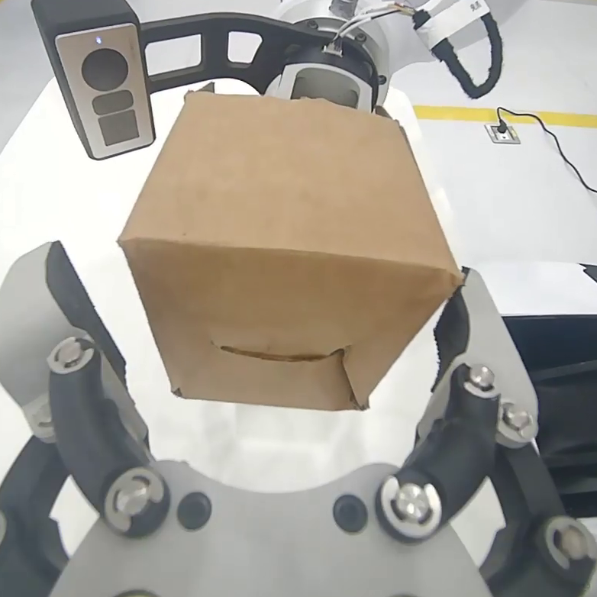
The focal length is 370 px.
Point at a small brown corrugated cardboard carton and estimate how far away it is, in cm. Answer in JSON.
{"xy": [283, 243], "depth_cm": 9.0}
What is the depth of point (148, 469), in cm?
6.2
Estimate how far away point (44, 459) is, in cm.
7.8
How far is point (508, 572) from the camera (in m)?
0.061
